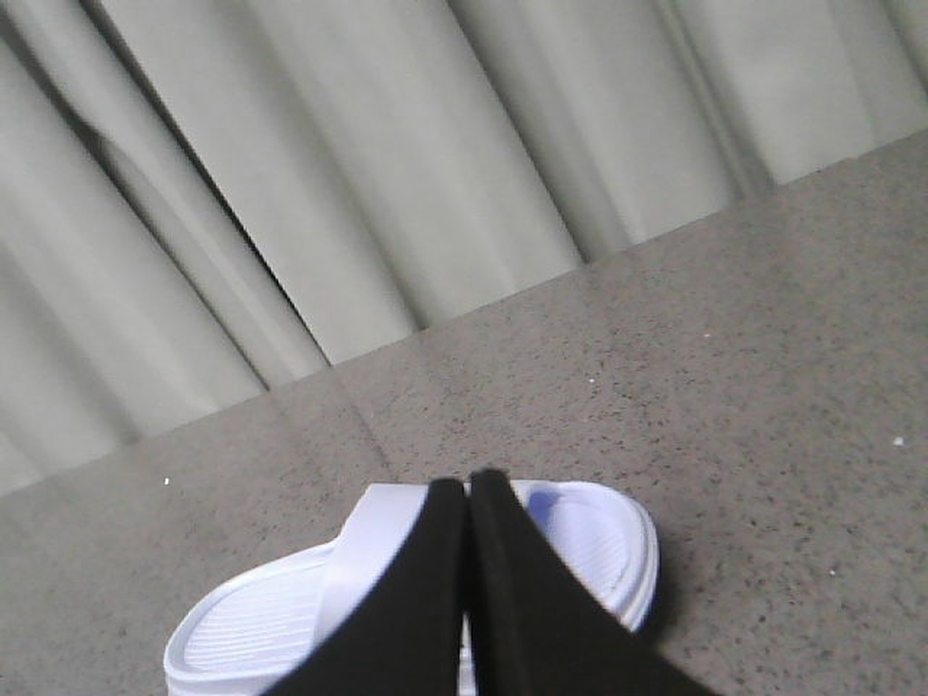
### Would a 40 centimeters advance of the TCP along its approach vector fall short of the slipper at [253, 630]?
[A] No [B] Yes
[A] No

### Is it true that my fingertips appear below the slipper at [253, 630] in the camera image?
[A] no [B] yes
[A] no

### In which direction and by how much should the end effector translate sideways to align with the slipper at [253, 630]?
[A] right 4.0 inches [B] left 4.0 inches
[B] left 4.0 inches

